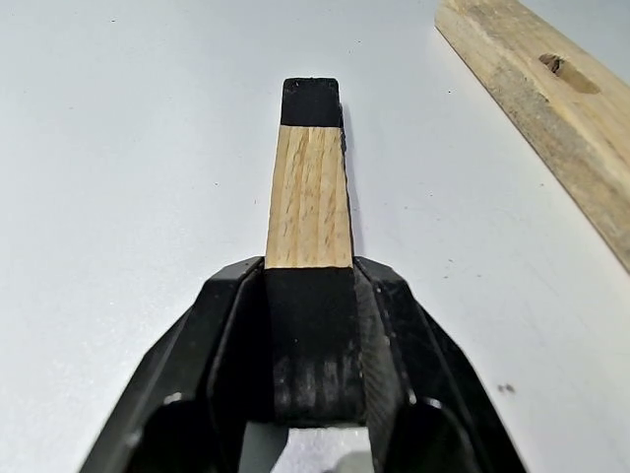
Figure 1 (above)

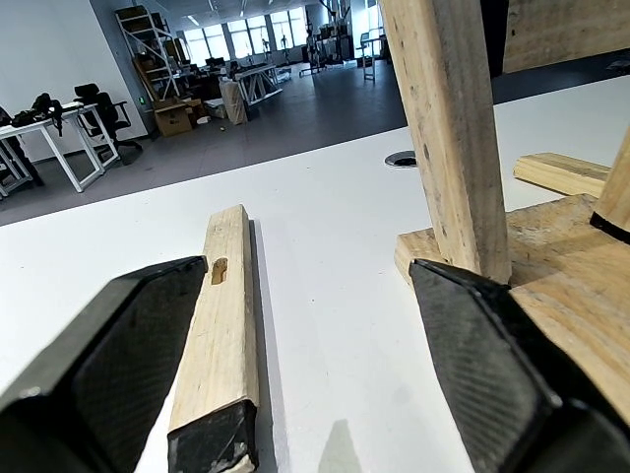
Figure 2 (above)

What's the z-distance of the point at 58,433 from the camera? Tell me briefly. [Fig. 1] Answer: 8 centimeters from the camera.
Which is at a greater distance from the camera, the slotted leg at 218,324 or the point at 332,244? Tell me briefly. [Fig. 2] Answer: The point at 332,244, I'd say.
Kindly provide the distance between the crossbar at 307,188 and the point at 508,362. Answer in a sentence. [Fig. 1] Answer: They're about 8 centimeters apart.
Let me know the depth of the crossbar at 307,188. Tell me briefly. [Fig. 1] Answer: Roughly 11 centimeters from the viewpoint.
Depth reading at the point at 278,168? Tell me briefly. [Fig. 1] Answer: Maybe 11 centimeters.
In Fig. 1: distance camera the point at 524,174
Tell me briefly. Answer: About 13 centimeters.
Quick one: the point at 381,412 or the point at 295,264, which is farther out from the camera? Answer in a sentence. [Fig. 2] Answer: That's the point at 295,264.
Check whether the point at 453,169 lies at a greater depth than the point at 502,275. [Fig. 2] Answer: no
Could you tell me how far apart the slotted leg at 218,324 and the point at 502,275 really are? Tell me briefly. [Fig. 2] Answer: Best guess: 15 centimeters.
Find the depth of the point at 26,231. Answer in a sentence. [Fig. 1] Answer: The camera is 11 centimeters from the point at 26,231.
